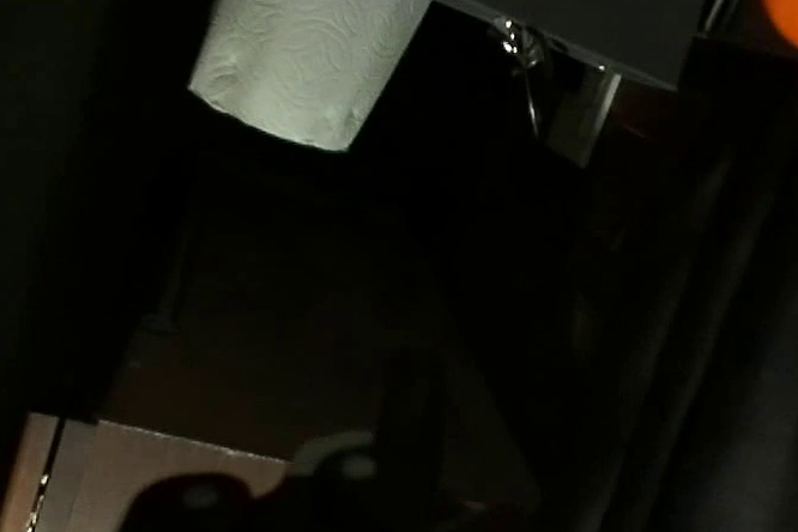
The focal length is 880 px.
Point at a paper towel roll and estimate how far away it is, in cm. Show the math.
Pixel: (316, 22)
Opposite edges: (215, 7), (385, 82)
Apparent size = sqrt((385 - 215)^2 + (82 - 7)^2) = 186 px
True size ≈ 12.7 cm
Distance from the camera = focal length * true size / apparent size = 880 * 12.7 / 186 = 60.1 cm
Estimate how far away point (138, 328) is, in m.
0.771
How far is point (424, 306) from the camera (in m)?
1.147
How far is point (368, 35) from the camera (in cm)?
62.4
